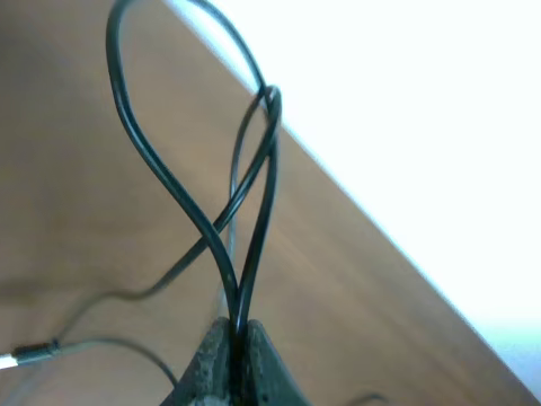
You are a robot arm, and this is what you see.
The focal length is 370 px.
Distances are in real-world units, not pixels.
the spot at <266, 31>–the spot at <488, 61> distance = 204 mm
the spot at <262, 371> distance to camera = 65 mm
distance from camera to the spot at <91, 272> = 247 mm
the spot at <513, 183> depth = 395 mm
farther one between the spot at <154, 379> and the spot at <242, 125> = the spot at <242, 125>
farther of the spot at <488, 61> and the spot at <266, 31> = the spot at <266, 31>
